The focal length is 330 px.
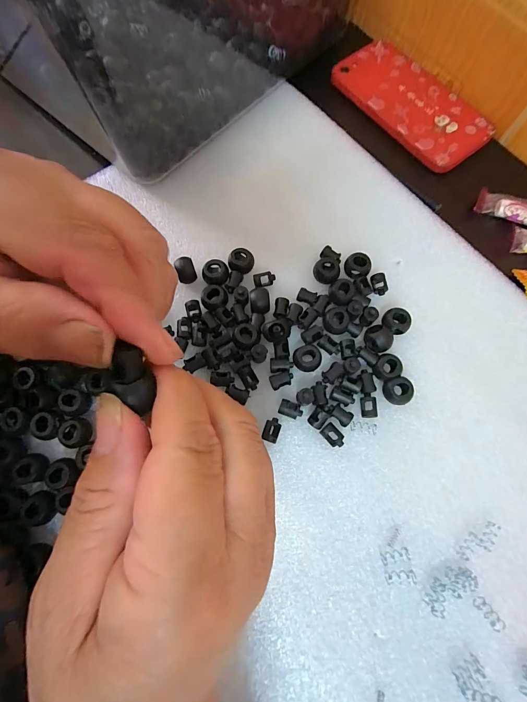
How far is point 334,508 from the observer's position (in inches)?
7.57

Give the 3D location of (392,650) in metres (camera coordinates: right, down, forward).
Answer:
(0.069, 0.159, 0.173)

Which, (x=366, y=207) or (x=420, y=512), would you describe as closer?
(x=420, y=512)

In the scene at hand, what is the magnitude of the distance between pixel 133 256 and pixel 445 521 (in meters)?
0.21

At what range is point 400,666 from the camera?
17.1 centimetres

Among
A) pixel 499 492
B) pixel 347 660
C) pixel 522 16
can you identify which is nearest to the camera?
pixel 347 660

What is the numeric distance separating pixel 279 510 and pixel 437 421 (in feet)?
0.38

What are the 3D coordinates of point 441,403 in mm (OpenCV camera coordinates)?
(115, 34, 211)

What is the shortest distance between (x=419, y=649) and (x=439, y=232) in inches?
10.30

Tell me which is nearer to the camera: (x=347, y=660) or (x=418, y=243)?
(x=347, y=660)

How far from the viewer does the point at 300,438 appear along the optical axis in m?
0.20

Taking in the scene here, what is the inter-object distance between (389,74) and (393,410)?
300 mm

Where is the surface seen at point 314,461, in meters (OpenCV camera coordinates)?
(0.031, 0.068, 0.199)

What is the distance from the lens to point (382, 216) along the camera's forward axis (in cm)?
24.4

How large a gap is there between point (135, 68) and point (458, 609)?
390 mm

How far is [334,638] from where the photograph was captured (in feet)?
0.57

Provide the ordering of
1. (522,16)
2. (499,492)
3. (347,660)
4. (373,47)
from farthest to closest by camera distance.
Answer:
(373,47)
(522,16)
(499,492)
(347,660)

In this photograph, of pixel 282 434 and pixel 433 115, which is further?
pixel 433 115

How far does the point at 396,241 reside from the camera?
0.24 meters

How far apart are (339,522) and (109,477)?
145 mm

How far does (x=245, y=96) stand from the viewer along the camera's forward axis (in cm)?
26.4

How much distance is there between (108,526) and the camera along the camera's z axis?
92 mm

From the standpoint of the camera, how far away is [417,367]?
21.7cm
